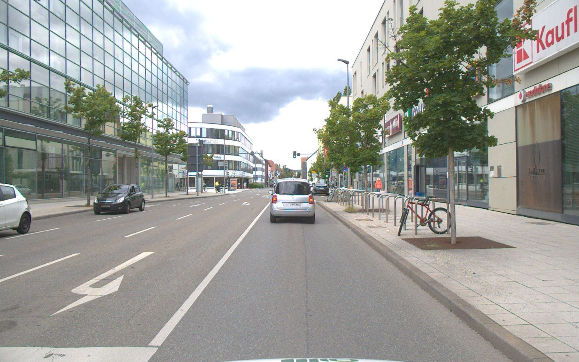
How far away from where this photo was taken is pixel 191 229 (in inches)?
618

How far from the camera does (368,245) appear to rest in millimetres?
11811

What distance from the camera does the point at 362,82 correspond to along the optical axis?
5715cm

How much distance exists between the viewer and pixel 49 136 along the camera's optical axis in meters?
31.4

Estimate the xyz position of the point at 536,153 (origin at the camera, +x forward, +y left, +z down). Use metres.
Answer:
(16.54, -8.24, -0.80)

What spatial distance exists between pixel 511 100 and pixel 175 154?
148 ft

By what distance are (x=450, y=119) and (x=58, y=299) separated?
856 centimetres

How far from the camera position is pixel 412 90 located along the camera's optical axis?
37.1 feet

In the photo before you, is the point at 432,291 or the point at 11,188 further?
the point at 11,188

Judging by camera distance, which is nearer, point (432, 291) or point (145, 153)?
point (432, 291)

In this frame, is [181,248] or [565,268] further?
[181,248]

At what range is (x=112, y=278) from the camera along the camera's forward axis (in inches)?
309

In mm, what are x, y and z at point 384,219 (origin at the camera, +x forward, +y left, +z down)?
(17788, -3309, 1453)

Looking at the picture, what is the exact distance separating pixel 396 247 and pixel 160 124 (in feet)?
137

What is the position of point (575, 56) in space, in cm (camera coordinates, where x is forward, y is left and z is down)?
(1414, -816, -336)

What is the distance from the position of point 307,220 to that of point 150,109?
88.2 ft

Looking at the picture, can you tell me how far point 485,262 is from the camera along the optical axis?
8753 mm

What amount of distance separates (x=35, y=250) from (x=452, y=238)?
32.1 feet

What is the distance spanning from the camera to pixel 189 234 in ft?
46.2

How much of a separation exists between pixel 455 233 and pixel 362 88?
46028 mm

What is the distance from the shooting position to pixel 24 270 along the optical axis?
8.65 meters

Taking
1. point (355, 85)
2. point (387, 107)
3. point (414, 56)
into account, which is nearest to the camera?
point (414, 56)

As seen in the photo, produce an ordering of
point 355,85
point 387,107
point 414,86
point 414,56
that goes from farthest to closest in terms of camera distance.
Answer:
point 355,85 → point 387,107 → point 414,86 → point 414,56
